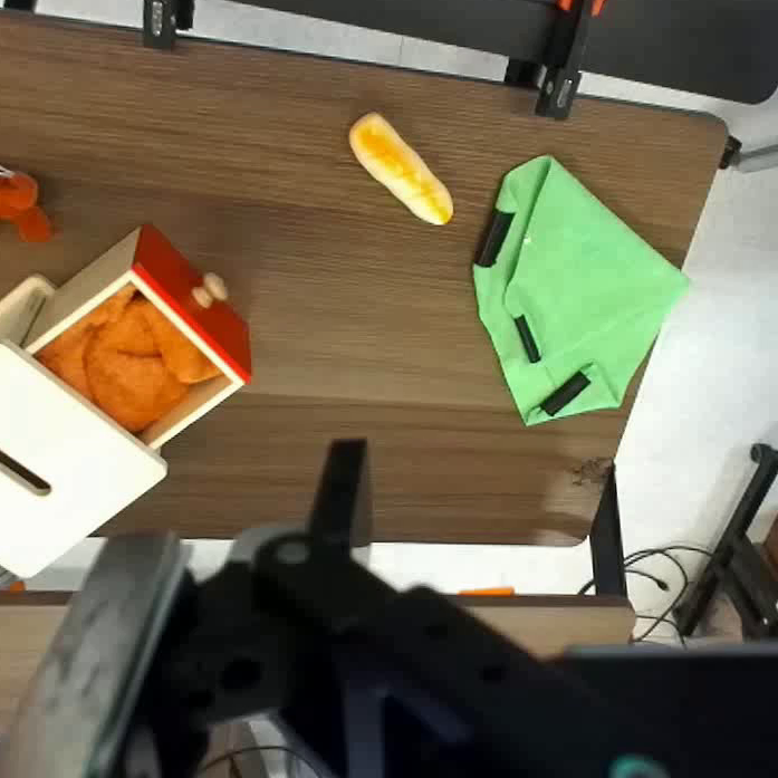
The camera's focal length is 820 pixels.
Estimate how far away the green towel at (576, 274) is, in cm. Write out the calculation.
True size ≈ 15.6 cm
Edge pixels: (499, 361), (622, 223)
Size in pixels = √((622 - 499)² + (361 - 223)²) = 185 px
Distance from the camera = focal length × true size / size in pixels = 820 × 15.6 / 185 = 69.1 cm
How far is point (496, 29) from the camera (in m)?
0.572
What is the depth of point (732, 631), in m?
1.873
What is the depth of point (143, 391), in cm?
59.8
